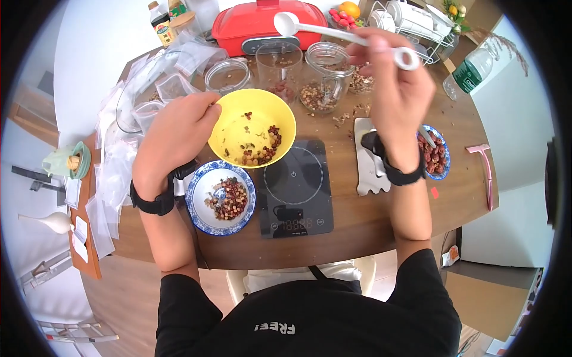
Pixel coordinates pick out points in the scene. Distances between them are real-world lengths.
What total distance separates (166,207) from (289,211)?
226 millimetres

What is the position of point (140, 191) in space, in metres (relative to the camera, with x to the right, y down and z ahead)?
(-0.151, 0.009, 0.158)

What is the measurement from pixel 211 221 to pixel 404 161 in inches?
13.38

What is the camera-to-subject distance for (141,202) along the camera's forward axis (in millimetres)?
165

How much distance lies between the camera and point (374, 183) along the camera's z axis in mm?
376

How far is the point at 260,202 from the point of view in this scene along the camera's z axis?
0.36 meters

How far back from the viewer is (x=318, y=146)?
14.74 inches

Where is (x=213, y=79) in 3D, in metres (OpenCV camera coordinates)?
(-0.186, -0.294, 0.438)

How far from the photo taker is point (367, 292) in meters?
0.52

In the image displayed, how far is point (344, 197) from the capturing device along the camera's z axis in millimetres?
365

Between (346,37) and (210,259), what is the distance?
452 millimetres

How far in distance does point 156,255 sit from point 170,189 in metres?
0.14

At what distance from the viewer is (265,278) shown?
1.473ft

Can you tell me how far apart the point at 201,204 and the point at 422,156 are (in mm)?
391

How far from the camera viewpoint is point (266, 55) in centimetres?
43.8

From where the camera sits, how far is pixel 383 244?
0.36 metres

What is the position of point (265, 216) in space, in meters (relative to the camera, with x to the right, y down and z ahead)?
(-0.027, 0.065, 0.351)
